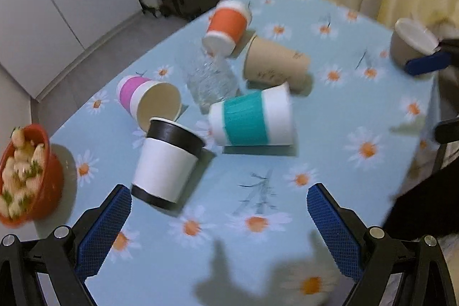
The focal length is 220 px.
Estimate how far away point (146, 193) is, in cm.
21.3
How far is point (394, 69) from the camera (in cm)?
30.1
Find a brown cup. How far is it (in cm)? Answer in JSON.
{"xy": [274, 64], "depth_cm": 28.0}
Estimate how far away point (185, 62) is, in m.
0.298
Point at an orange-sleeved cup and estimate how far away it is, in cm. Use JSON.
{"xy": [232, 16], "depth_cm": 34.2}
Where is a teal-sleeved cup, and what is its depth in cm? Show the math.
Location: (260, 117)
Edge pixels: (209, 123), (291, 113)
Size in pixels = √((291 - 209)² + (123 - 113)²) = 83 px
Physical size ≈ 9.1 cm
Depth = focal length · physical size / size in pixels = 220 · 9.1 / 83 = 24.1 cm
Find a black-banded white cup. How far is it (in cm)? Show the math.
Location: (170, 153)
Edge pixels: (140, 155), (191, 172)
Size in pixels = √((191 - 140)² + (172 - 155)²) = 54 px
Physical size ≈ 5.9 cm
Depth = focal length · physical size / size in pixels = 220 · 5.9 / 54 = 24.0 cm
